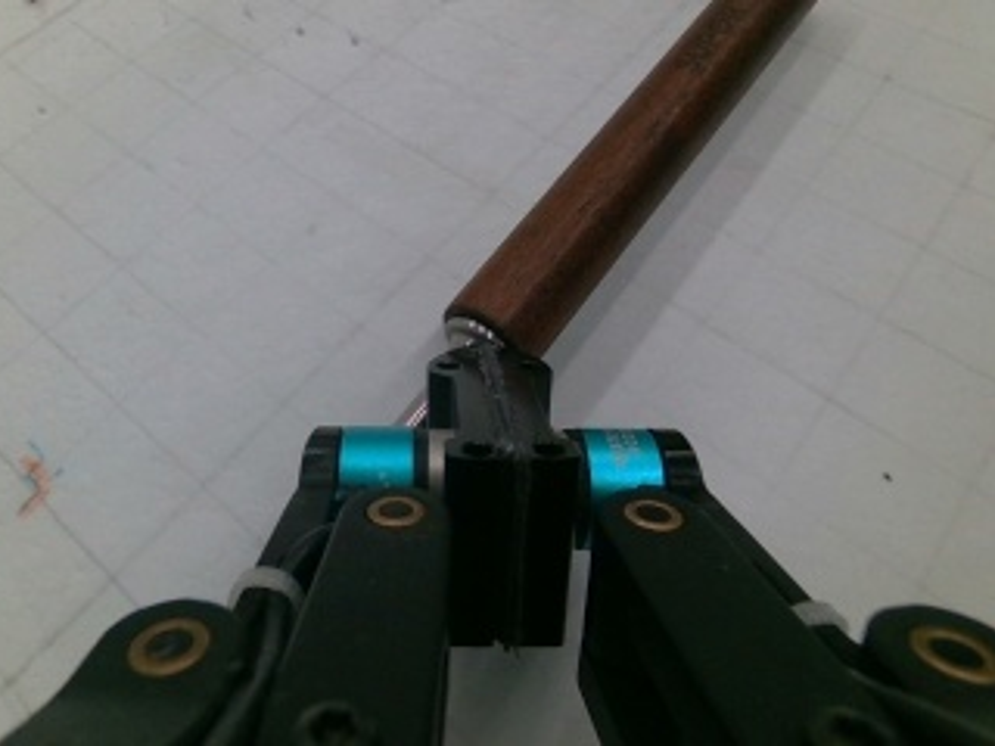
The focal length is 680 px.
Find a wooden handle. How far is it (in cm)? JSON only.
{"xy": [533, 284], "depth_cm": 10.4}
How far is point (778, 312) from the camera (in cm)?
12.3
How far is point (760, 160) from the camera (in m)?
0.14
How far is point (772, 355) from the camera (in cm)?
11.9
